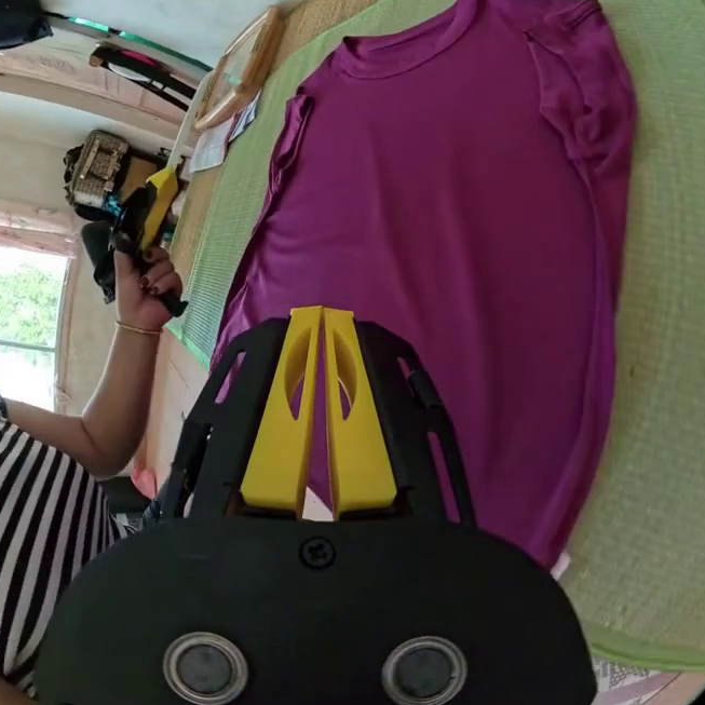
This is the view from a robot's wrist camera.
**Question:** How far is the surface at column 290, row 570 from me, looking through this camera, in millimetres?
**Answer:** About 45 millimetres

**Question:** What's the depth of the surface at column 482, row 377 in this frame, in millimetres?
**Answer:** About 251 millimetres

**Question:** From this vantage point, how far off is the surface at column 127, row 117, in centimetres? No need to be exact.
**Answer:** About 131 centimetres

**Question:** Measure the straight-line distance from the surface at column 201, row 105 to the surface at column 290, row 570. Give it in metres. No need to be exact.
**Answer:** About 1.30 metres

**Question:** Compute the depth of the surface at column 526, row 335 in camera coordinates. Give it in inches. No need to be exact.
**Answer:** About 9 inches

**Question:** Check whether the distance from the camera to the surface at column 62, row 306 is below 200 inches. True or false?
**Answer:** True

